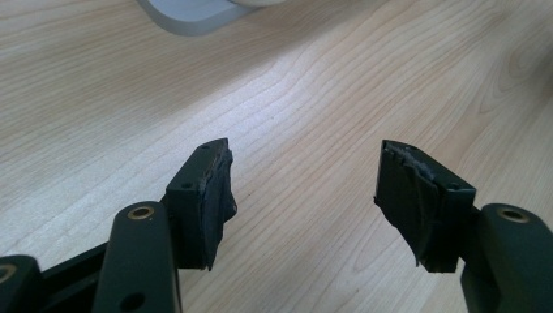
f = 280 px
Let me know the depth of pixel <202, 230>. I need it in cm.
7.4 cm.
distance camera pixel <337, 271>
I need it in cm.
15.9 cm.
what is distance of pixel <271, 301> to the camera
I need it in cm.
14.3 cm.
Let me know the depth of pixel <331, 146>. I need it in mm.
182 mm.
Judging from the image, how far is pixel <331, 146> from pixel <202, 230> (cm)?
12.4 cm.
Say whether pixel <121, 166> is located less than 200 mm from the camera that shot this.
Yes.
